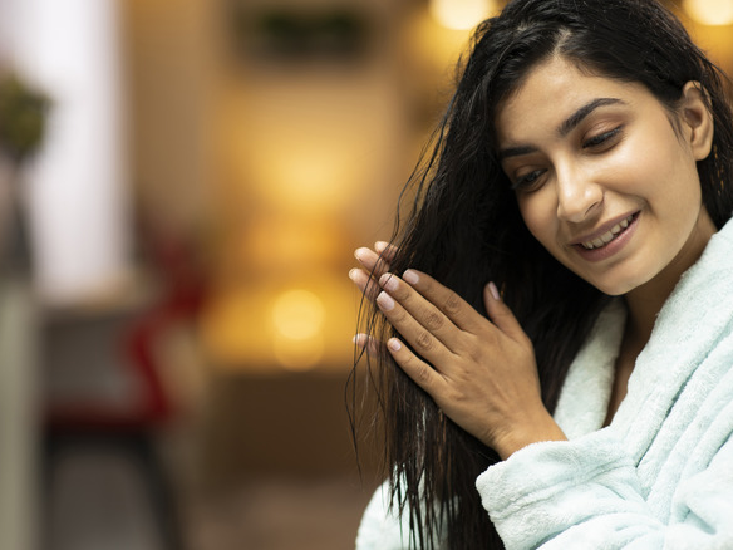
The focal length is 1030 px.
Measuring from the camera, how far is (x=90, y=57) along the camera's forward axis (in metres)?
4.64

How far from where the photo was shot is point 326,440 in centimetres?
529

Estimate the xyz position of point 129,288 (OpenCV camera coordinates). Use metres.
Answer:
(-0.95, 0.05, 4.18)

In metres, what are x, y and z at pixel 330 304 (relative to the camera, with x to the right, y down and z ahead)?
(-0.19, 0.16, 5.55)

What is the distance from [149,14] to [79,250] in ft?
5.04

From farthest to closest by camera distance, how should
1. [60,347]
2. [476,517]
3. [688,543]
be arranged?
[60,347] > [476,517] > [688,543]

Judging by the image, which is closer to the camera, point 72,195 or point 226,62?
point 72,195

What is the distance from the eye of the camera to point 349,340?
5.36 metres

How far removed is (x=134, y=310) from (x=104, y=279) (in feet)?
3.02

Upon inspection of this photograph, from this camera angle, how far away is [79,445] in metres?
3.01

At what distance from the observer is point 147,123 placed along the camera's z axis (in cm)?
542

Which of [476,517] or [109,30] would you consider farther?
[109,30]

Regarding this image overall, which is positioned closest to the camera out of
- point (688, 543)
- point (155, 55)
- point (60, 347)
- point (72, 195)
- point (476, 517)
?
point (688, 543)

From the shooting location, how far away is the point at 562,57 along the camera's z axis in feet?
3.16

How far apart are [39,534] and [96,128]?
90.2 inches

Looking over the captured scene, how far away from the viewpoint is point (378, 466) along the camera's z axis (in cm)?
113

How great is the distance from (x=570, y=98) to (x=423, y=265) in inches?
9.3

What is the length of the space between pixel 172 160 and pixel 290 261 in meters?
0.82

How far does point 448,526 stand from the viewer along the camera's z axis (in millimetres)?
1116

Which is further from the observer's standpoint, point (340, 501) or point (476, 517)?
point (340, 501)

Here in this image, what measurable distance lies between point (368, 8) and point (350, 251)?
4.35ft

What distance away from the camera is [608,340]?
1.16 metres

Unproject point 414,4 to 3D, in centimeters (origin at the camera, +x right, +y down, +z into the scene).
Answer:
(26, -143, 547)
